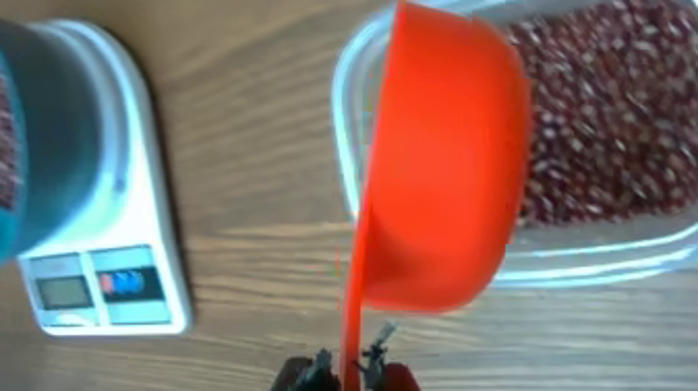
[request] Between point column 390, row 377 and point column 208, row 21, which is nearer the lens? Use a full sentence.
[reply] Out of point column 208, row 21 and point column 390, row 377, closest to the camera is point column 390, row 377.
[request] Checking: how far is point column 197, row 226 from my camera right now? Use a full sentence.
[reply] The range from the camera to point column 197, row 226 is 44.4 centimetres.
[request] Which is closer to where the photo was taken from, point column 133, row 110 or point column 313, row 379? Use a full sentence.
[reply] Comparing point column 133, row 110 with point column 313, row 379, the nearer to the camera is point column 313, row 379.
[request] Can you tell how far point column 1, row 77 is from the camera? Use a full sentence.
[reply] Point column 1, row 77 has a depth from the camera of 44.2 centimetres.
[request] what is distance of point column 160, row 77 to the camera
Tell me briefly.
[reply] Point column 160, row 77 is at a depth of 44.3 centimetres.
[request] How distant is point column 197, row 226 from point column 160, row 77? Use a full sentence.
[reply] The segment joining point column 160, row 77 and point column 197, row 226 has a length of 10.2 centimetres.
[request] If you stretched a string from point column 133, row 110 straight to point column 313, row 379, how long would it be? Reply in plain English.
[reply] Straight-line distance, point column 133, row 110 to point column 313, row 379: 37.6 centimetres.
